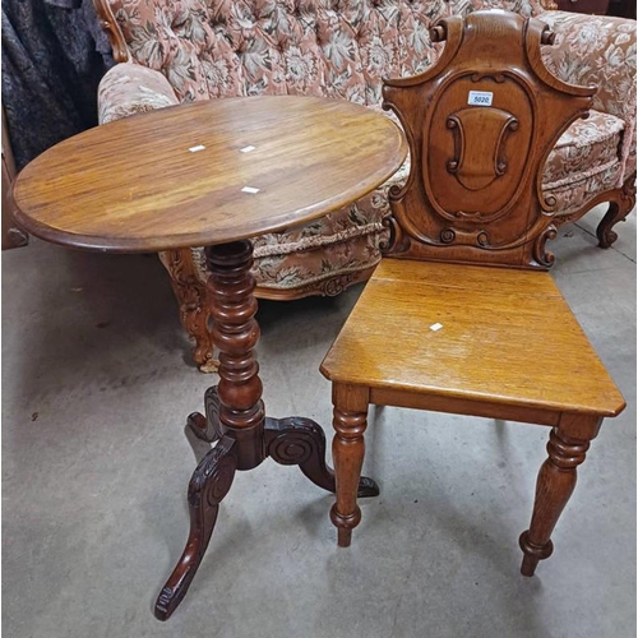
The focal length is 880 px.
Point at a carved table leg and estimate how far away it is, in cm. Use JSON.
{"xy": [237, 417], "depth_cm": 142.4}
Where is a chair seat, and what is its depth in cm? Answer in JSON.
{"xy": [470, 342], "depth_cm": 134.6}
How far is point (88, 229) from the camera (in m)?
1.076
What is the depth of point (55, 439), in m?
1.719
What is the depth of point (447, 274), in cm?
150.0
